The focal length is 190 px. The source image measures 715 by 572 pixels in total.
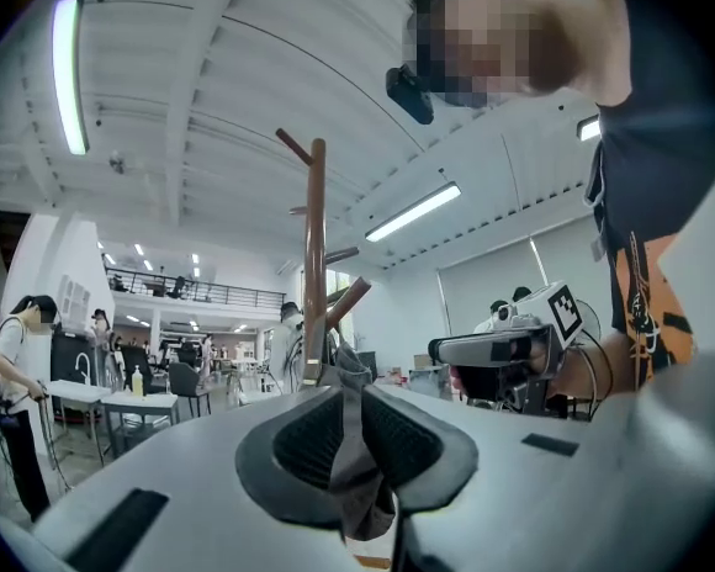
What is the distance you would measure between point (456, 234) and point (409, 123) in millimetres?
2258

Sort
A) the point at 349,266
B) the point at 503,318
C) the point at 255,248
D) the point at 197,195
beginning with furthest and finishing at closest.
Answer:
the point at 349,266, the point at 255,248, the point at 197,195, the point at 503,318

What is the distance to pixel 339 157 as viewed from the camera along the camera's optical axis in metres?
1.549

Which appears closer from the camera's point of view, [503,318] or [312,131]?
[503,318]

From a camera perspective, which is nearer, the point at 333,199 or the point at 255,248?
the point at 333,199

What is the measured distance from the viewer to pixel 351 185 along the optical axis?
1.904 metres

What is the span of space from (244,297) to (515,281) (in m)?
6.286

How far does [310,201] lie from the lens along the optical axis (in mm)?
304

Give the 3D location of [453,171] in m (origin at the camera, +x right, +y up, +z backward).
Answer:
(1.038, 1.242, -1.735)

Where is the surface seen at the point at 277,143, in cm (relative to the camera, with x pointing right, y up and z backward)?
(-66.9, 123.2, -130.6)

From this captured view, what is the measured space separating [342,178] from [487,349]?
204.2 cm

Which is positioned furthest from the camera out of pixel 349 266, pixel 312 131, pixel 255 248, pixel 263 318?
pixel 263 318

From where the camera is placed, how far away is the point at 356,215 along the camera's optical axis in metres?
2.341

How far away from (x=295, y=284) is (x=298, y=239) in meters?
2.751

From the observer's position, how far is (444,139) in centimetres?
136.7

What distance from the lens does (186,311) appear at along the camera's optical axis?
406.2 centimetres

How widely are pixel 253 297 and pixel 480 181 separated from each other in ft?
18.593

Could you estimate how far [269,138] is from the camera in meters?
1.244

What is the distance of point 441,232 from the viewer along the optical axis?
2.964 m

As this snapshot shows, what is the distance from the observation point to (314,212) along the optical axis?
11.60 inches

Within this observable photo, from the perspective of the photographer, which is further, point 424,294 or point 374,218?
point 424,294

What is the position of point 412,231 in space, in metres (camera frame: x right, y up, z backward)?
(0.880, 0.884, -2.881)

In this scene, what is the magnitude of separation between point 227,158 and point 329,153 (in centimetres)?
94.9
